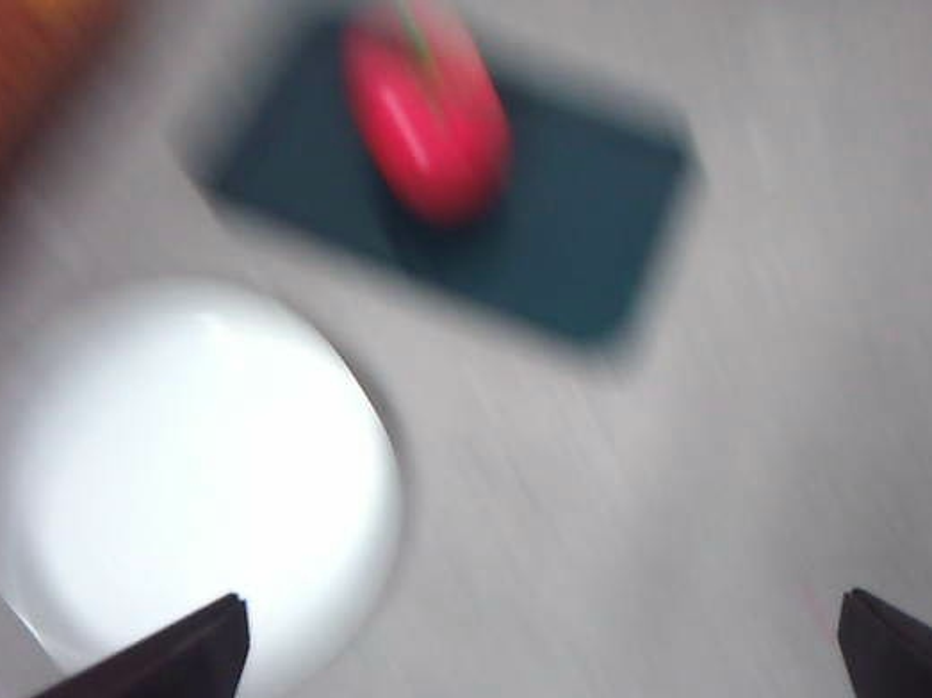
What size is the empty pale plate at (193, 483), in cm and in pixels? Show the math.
Real size ≈ 23.1 cm
Opposite edges: (66, 313), (301, 678)
Size in the image = √((301 − 66)² + (678 − 313)²) = 434 px
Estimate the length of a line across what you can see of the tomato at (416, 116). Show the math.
Real size ≈ 7.5 cm
Opposite edges: (363, 140), (492, 84)
Size in the image = √((492 − 363)² + (140 − 84)²) = 141 px
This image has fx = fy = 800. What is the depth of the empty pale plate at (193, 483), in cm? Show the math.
Depth = focal length × real size / size in the image = 800 × 23.1 / 434 = 42.6 cm
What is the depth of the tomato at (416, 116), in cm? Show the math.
Depth = focal length × real size / size in the image = 800 × 7.5 / 141 = 42.6 cm
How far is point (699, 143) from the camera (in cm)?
50.0
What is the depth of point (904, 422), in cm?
45.1
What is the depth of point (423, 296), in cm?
44.9
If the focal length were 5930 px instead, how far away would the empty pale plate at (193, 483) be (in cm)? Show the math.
Depth = focal length × real size / size in the image = 5930 × 23.1 / 434 = 315.6 cm
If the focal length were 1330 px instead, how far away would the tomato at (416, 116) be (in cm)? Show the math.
Depth = focal length × real size / size in the image = 1330 × 7.5 / 141 = 70.7 cm
